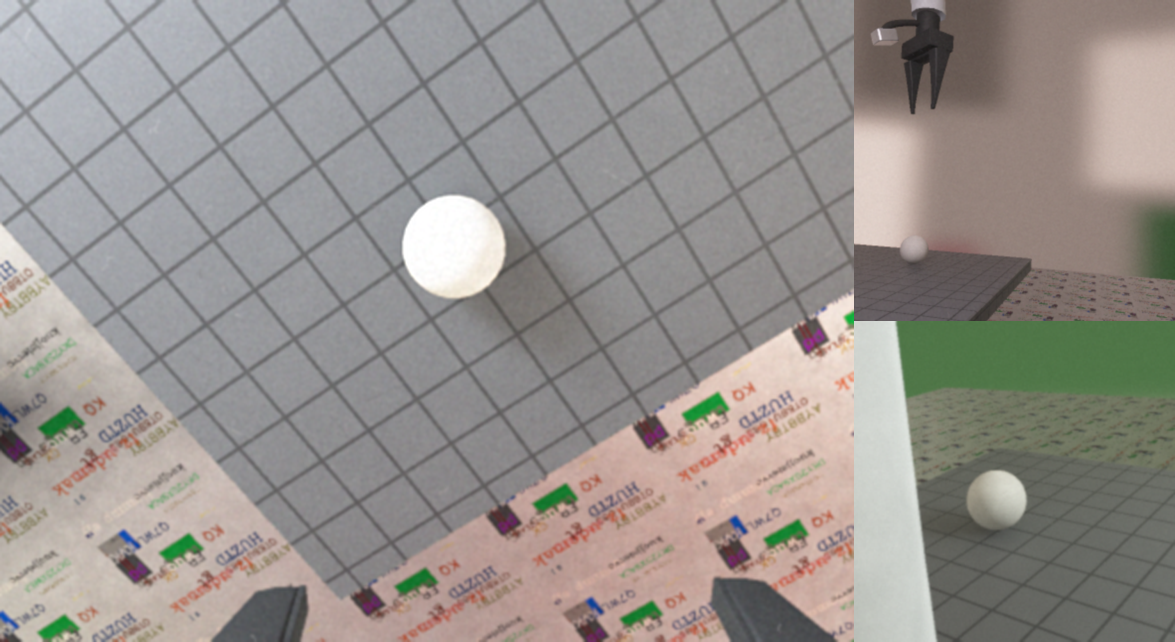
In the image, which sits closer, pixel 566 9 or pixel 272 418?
pixel 566 9

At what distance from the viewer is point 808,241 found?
435 mm

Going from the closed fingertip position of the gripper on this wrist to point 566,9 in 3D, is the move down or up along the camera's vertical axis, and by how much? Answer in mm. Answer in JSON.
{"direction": "up", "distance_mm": 221}

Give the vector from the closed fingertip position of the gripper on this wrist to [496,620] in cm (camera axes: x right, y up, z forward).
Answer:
(13.6, -60.7, 147.9)

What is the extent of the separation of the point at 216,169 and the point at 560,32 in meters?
0.210

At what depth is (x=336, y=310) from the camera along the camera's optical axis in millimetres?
457

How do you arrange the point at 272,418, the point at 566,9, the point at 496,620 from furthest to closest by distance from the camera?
the point at 496,620, the point at 272,418, the point at 566,9

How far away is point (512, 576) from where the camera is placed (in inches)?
62.29

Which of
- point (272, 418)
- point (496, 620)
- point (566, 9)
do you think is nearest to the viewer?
point (566, 9)

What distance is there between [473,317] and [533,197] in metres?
0.082

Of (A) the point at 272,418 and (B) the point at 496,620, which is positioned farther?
(B) the point at 496,620

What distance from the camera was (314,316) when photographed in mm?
458

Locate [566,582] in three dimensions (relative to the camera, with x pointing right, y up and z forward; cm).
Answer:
(30.3, -56.6, 158.3)

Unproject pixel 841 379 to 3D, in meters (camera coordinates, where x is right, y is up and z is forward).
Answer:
(0.817, -0.114, 1.420)

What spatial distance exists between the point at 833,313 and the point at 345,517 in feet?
3.997

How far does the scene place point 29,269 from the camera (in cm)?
139.5

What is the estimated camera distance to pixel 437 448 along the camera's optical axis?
0.485 metres

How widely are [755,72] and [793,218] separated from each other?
8.9cm

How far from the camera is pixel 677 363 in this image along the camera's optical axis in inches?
18.17

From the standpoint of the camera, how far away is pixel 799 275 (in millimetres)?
441

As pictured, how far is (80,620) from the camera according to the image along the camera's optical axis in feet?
5.386

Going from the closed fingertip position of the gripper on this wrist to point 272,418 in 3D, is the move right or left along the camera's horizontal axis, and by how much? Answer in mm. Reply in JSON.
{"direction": "left", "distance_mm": 115}

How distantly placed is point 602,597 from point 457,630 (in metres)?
0.330

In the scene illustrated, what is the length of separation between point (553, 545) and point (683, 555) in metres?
0.286

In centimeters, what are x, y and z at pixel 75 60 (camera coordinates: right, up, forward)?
(-19.4, 14.3, 41.5)
